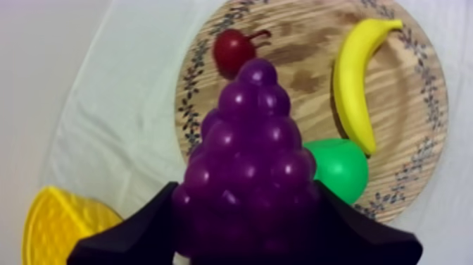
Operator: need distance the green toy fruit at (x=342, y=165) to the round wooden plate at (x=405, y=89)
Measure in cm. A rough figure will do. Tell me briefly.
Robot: Estimated: 13 centimeters.
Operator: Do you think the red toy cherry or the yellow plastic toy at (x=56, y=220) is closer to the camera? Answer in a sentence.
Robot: The red toy cherry is in front.
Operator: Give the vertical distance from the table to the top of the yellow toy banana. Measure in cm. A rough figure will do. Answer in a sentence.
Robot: Its top is 4 centimeters up.
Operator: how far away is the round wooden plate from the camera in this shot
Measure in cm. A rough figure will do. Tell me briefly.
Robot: 26 centimeters.
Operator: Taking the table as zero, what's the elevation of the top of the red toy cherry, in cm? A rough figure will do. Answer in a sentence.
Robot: Its top is 5 centimeters up.
